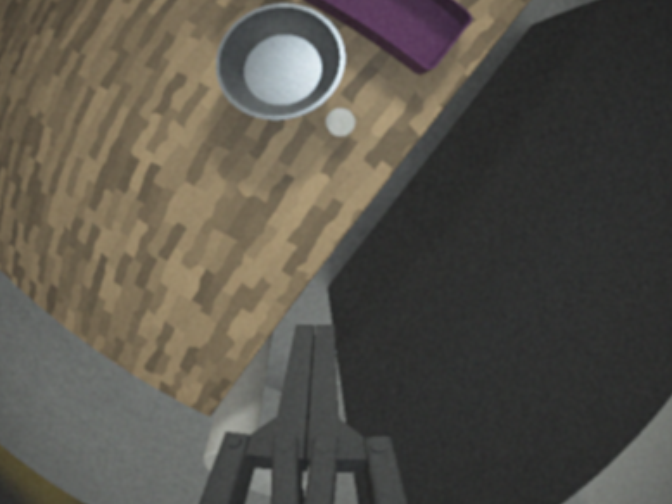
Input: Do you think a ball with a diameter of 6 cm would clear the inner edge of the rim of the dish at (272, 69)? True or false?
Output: true
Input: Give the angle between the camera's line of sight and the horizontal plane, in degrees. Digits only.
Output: 71
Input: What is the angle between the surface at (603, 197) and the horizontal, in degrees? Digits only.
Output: 90
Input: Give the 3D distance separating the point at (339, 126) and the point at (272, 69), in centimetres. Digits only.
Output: 9
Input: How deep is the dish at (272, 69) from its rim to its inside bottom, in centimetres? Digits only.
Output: 4
